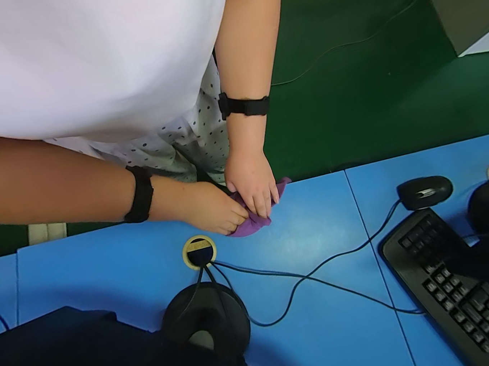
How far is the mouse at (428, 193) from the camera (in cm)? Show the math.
Endpoints: (399, 199), (452, 184)
Real span: about 11.8 cm
Apparent span = sqrt((452 - 399)^2 + (199 - 184)^2) = 55 px
Focal length: about 210 px
Distance from the camera = focal length * real span / apparent span = 210 * 11.8 / 55 = 45.1 cm
